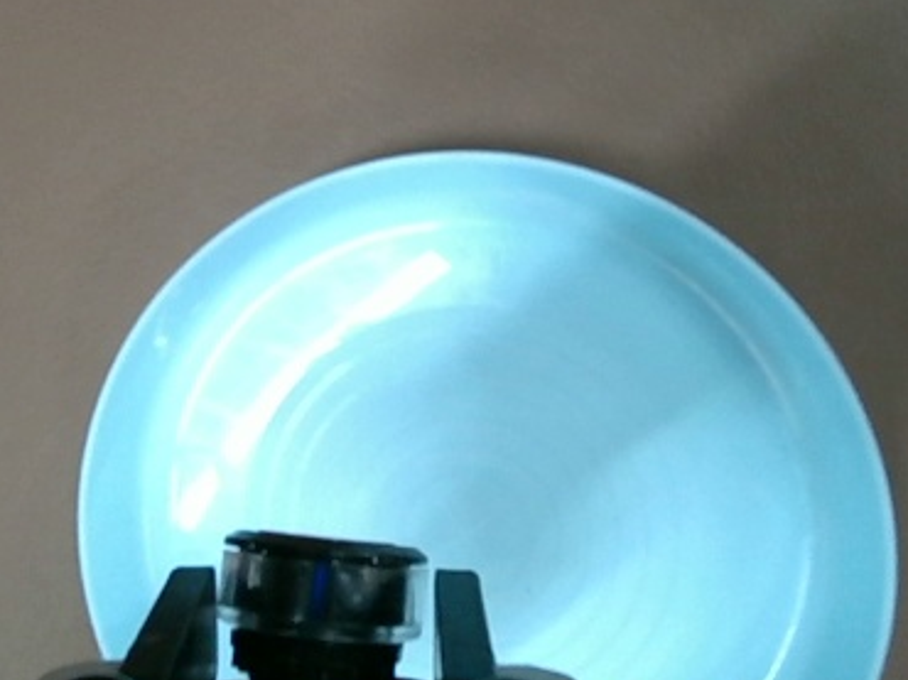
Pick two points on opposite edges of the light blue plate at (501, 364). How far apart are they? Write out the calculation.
Physical size ≈ 17.5 cm
Edge pixels: (113, 369), (888, 506)
Size in pixels = √((888 − 113)² + (506 − 369)²) = 787 px
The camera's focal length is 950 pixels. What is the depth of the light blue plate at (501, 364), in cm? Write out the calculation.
Distance = focal length × physical size / size in pixels = 950 × 17.5 / 787 = 21.1 cm
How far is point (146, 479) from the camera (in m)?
0.234
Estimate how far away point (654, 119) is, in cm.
21.4
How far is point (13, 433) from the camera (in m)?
0.252
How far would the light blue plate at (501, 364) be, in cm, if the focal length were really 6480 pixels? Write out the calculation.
Distance = focal length × physical size / size in pixels = 6480 × 17.5 / 787 = 144.1 cm
